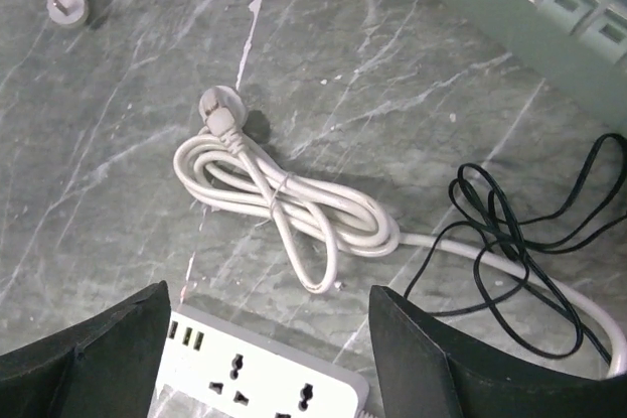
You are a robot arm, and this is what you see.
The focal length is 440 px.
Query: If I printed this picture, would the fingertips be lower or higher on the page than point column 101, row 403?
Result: higher
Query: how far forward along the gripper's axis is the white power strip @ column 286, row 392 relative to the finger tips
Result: 20 mm
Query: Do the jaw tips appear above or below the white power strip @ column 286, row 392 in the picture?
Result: above
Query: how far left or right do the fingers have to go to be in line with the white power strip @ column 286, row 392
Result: right: 5 mm
